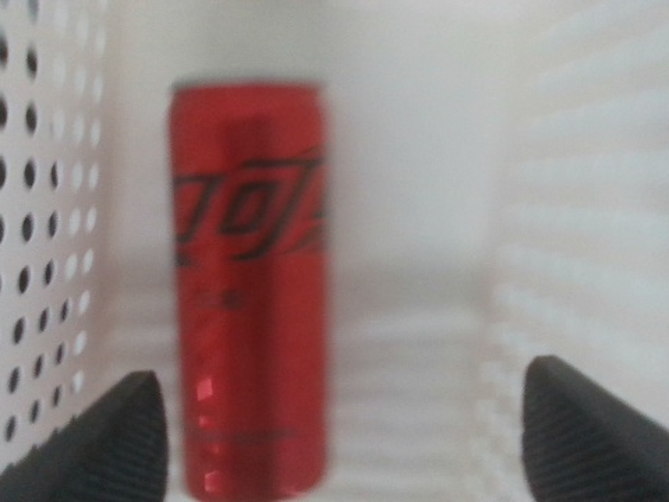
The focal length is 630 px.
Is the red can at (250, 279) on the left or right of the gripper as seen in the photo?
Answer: Confirmed: left.
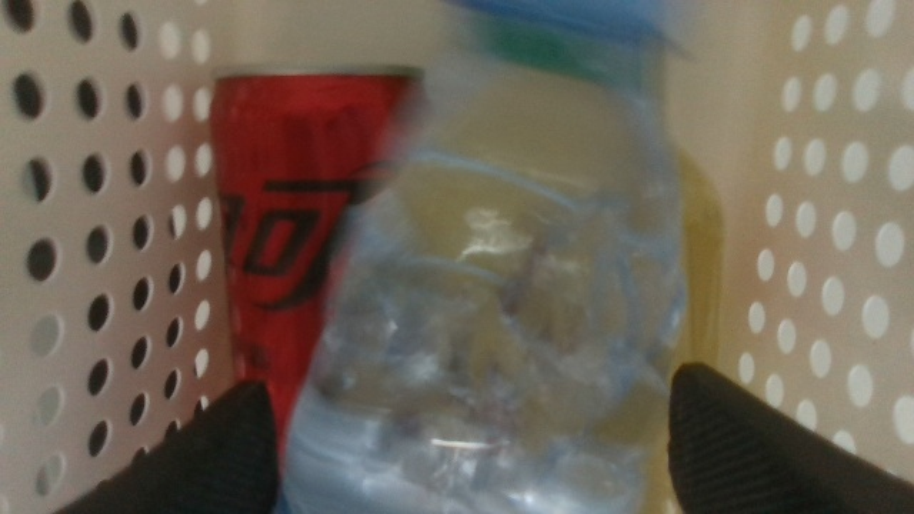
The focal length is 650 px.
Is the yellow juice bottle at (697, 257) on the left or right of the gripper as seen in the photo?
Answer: Confirmed: right.
